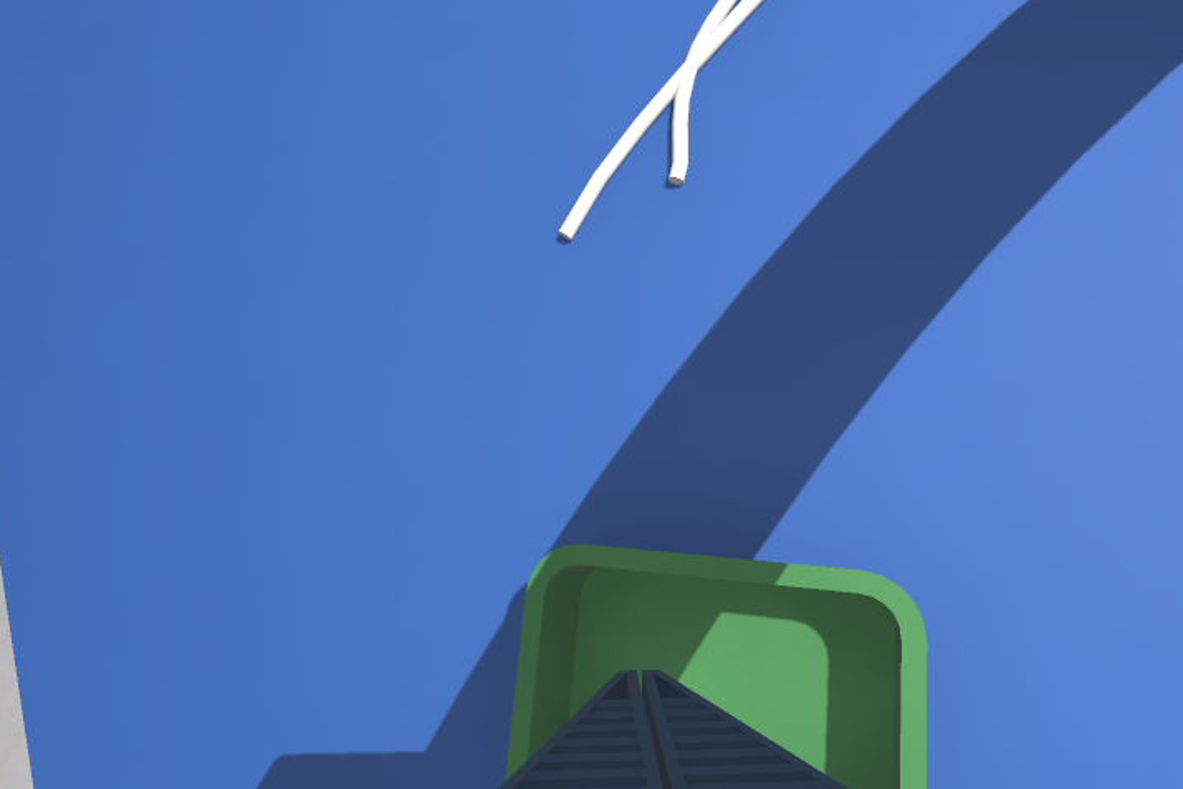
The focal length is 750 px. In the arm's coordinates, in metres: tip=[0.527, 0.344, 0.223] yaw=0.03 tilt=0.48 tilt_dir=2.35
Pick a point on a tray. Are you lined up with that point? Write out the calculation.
Tray: pixel (733, 652)
Spot straight below the gripper: (740, 643)
Error right in the picture ≈ -0.002 m
Error up in the picture ≈ -0.003 m
Picture right, in the arm's axes = (cos(yaw), sin(yaw)) = (cos(0.03), sin(0.03)) = (1.000, 0.030)
Picture up, in the arm's axes = (-sin(yaw), cos(yaw)) = (-0.030, 1.000)
Move = error right * picture right + error up * picture up = -0.002 * (1.000, 0.030) + (-0.003) * (-0.030, 1.000) = (-0.002, -0.003) m
Target = tip + move = (0.527, 0.344) + (-0.002, -0.003) = (0.525, 0.341) m
Length of the move = sqrt((-0.002)^2 + (-0.003)^2) = 0.004 m
Lined up (within 0.02 m)? 0.004 < 0.02, so yes
